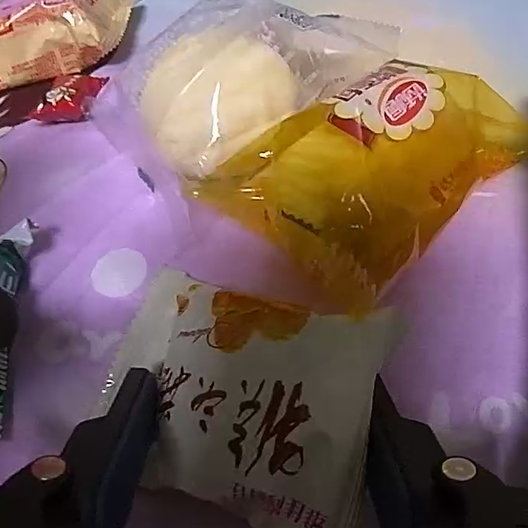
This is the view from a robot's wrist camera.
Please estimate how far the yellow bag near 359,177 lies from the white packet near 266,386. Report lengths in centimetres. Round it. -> My estimate is 6 cm.
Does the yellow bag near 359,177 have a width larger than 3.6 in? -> No
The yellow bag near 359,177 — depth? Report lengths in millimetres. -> About 115 mm.
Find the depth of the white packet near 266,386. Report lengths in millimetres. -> That's 101 mm.
